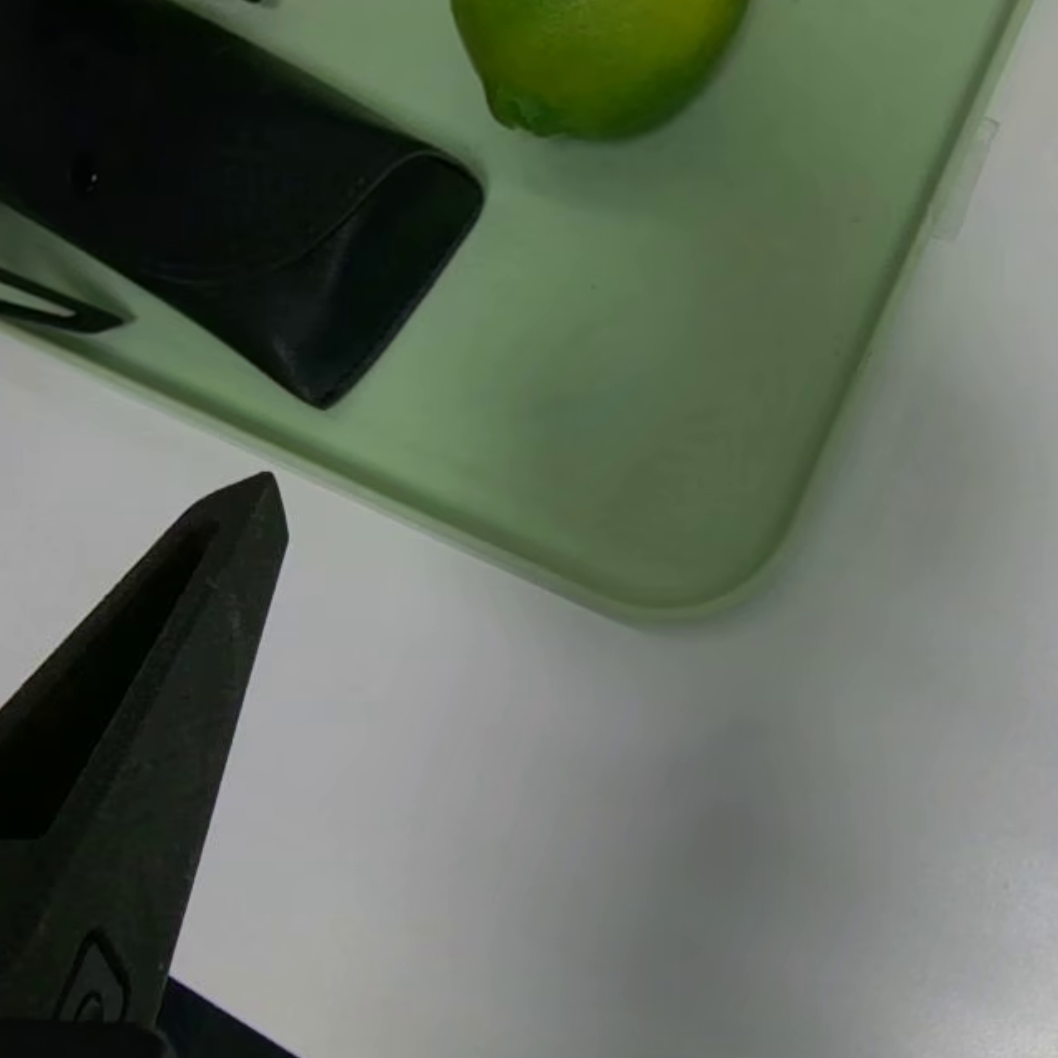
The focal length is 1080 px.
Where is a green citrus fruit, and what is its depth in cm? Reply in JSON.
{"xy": [595, 34], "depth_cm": 22.4}
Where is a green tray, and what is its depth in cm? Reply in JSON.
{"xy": [587, 419], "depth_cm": 27.1}
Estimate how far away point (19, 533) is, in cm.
31.5
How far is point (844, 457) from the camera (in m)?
0.256
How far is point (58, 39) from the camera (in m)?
0.278
